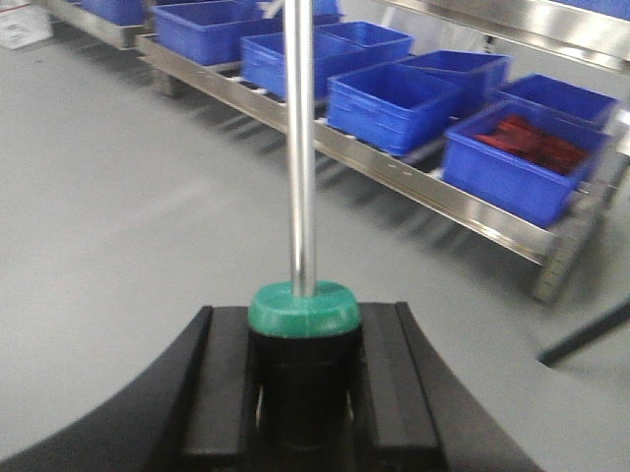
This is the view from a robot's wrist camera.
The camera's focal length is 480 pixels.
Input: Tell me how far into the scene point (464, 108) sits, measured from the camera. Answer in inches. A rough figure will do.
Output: Around 67in.
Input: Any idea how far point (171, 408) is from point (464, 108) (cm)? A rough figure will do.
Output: ~176cm
